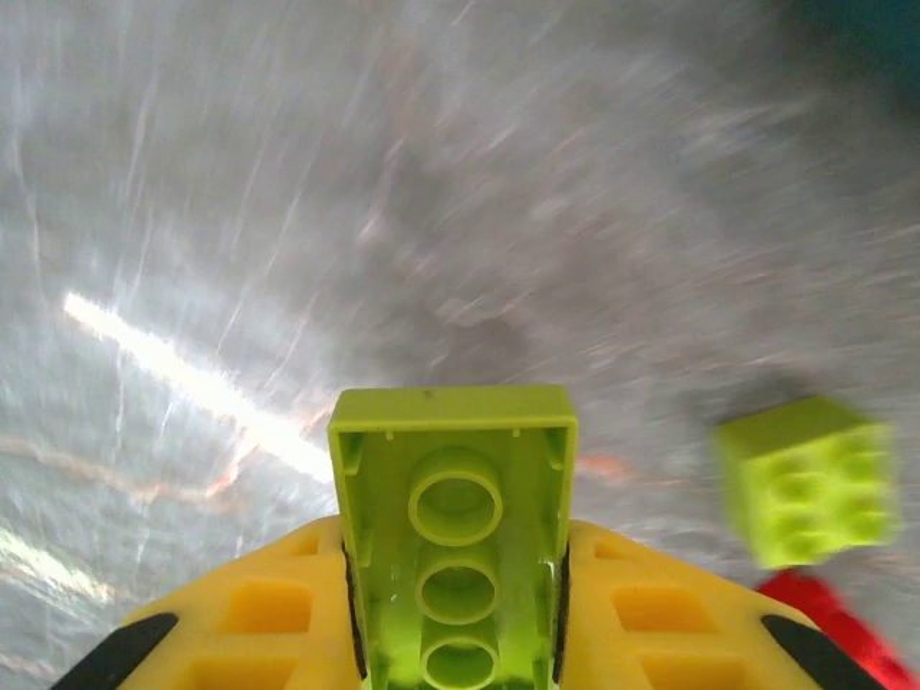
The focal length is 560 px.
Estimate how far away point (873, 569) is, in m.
0.162
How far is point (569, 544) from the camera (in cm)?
8.1
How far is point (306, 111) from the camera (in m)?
0.117
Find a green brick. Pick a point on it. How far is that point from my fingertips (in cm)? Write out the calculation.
Where the fingertips would meet: pixel (468, 551), depth ~ 9.3 cm
Green brick: pixel (454, 475), depth ~ 7.4 cm
Ahead = object depth - fingertip depth = 7.4 - 9.3 = -1.9 cm
Right of the fingertips ~ -0.2 cm
Down from the fingertips ~ -1.7 cm
Total distance = sqrt(ahead**2 + right**2 + down**2) = sqrt((-1.9)**2 + (-0.2)**2 + (-1.7)**2) = 2.6 cm
